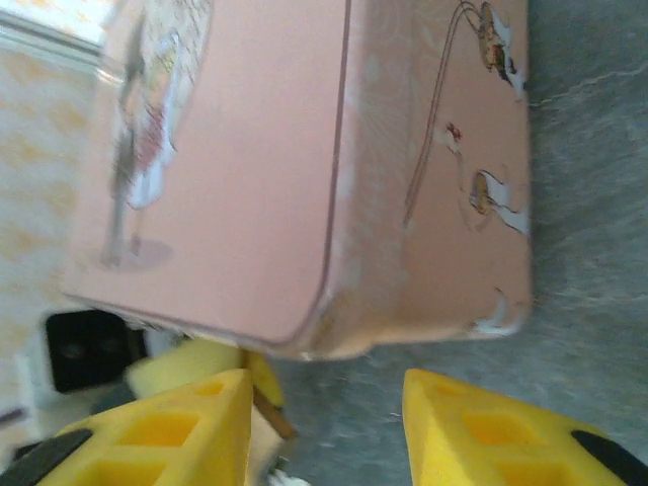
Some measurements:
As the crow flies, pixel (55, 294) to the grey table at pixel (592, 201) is 28.6 in.
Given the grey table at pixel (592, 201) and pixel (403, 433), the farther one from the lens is pixel (403, 433).
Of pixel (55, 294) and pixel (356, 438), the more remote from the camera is pixel (55, 294).
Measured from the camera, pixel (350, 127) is 3.1 in away.
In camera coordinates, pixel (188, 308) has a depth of 4.3 in.
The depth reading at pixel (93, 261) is 7.5 in.
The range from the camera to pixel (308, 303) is 3.0 in.
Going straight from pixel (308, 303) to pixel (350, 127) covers 1.4 in.
